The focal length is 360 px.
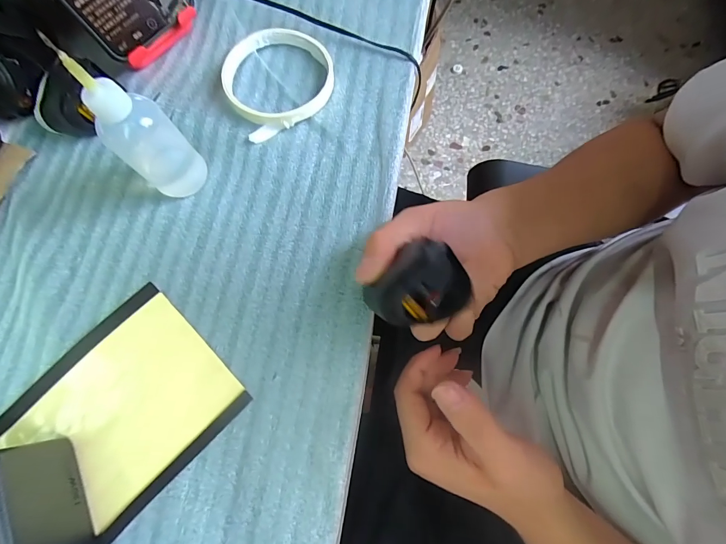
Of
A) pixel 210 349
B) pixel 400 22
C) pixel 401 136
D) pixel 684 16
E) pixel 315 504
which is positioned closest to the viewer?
pixel 315 504

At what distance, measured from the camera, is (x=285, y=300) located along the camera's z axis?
0.778 ft

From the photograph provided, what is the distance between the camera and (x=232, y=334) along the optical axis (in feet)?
0.767

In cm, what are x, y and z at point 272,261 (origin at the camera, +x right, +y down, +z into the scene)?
(-6.1, -0.7, 24.5)

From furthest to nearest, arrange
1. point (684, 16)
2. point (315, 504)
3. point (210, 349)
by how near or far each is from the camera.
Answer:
point (684, 16)
point (210, 349)
point (315, 504)

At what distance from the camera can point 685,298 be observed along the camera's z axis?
234 millimetres

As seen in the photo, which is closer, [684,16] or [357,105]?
[357,105]

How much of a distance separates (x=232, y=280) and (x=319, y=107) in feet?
0.475

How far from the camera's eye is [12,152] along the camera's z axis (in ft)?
0.901

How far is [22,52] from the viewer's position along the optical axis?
0.271m

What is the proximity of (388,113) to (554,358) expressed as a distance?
0.803 feet

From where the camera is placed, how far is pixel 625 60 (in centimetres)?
117.1

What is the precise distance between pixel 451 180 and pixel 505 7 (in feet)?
2.365

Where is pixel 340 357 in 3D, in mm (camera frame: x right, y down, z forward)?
(-14, 53, 224)

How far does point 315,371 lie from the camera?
0.224 metres

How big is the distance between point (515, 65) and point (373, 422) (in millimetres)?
1235

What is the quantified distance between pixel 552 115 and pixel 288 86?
112.4cm

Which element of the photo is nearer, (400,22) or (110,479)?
(110,479)

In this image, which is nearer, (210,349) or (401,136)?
(210,349)

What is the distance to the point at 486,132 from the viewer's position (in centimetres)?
112.3

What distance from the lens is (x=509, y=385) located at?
342 mm

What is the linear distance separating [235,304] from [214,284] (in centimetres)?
2.1

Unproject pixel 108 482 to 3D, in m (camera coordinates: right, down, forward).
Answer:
(-0.150, 0.124, 0.212)
